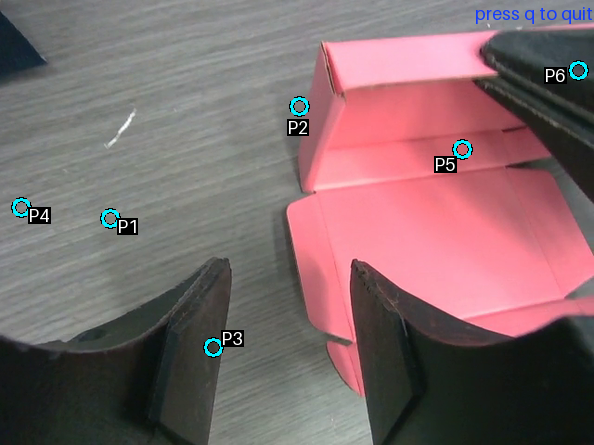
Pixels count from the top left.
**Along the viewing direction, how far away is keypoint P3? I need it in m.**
0.12

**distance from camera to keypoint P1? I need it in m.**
0.18

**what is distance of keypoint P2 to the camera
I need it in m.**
0.21

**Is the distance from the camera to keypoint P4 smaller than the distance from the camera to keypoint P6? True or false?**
false

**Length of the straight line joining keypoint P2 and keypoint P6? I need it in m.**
0.13

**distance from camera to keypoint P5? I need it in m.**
0.20

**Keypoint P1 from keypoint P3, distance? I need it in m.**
0.10

